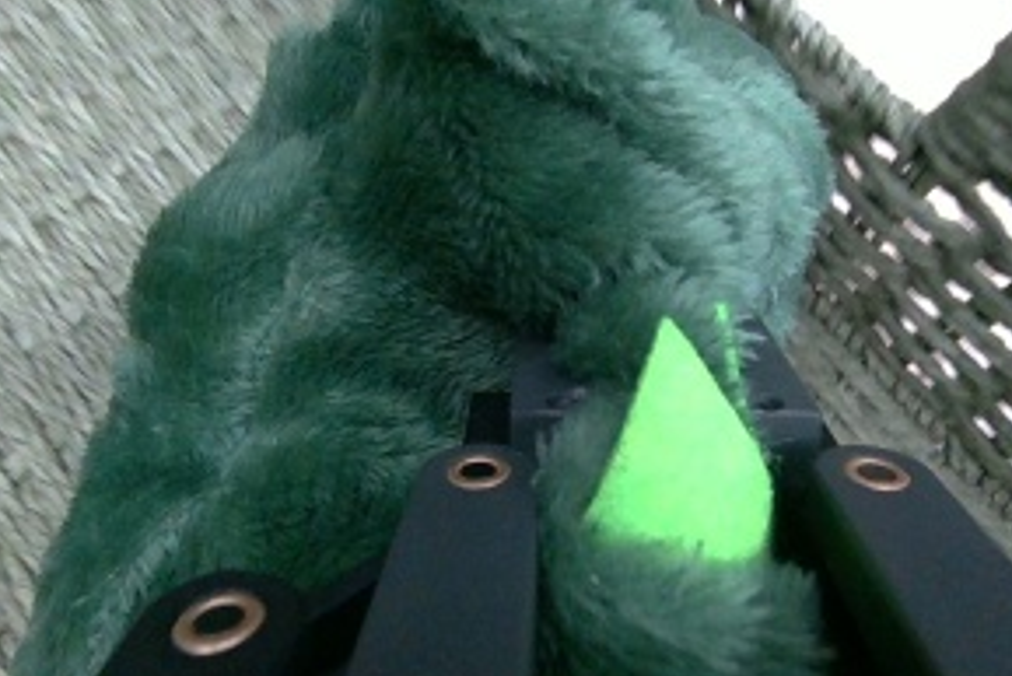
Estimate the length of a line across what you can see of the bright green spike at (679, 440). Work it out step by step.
True span ~ 1.6 cm
Endpoints: (629, 421), (770, 475)
Span in the image = sqrt((770 - 629)**2 + (475 - 421)**2) = 151 px
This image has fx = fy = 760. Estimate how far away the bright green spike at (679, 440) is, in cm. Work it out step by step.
Depth = focal length * true span / span in the image = 760 * 1.6 / 151 = 8.1 cm
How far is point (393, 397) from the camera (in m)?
0.10
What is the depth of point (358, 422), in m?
0.09
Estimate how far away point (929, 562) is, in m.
0.06
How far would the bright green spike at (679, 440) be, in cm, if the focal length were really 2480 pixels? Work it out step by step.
Depth = focal length * true span / span in the image = 2480 * 1.6 / 151 = 26.3 cm
